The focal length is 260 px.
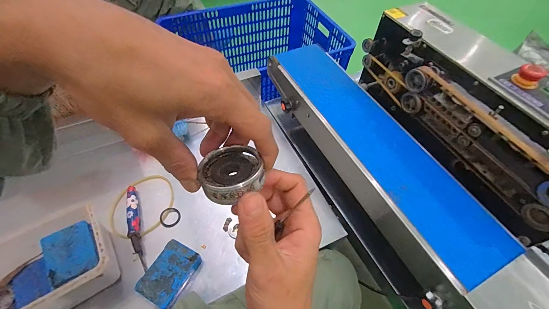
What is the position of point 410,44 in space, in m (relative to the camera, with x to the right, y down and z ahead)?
(0.294, -0.238, 0.569)

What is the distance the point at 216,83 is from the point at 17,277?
0.60 meters

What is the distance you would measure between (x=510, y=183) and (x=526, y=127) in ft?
0.34

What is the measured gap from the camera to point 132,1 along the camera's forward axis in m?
0.97

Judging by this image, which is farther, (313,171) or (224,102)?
(313,171)

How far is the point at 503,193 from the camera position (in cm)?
47.7

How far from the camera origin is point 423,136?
2.157 feet

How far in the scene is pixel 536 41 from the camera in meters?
0.53

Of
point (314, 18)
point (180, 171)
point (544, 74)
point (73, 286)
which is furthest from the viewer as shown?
point (314, 18)

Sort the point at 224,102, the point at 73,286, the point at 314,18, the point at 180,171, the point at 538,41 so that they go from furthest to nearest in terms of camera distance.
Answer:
the point at 314,18 > the point at 538,41 > the point at 73,286 > the point at 180,171 > the point at 224,102

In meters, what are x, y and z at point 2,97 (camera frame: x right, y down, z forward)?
(-0.150, -0.031, 0.144)

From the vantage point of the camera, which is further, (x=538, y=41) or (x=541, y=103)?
(x=538, y=41)

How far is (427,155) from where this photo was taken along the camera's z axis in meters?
0.54

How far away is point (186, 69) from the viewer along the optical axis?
0.14 m

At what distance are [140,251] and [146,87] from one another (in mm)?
501

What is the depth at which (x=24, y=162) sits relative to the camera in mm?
187

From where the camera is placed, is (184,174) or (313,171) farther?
(313,171)

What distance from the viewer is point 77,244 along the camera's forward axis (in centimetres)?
45.4

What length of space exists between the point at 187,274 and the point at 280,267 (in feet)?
1.25

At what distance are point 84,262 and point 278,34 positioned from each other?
1070 mm

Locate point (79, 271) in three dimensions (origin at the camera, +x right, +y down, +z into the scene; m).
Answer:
(-0.319, 0.192, 0.430)

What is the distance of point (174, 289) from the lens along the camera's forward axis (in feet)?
1.55

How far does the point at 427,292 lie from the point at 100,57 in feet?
1.72
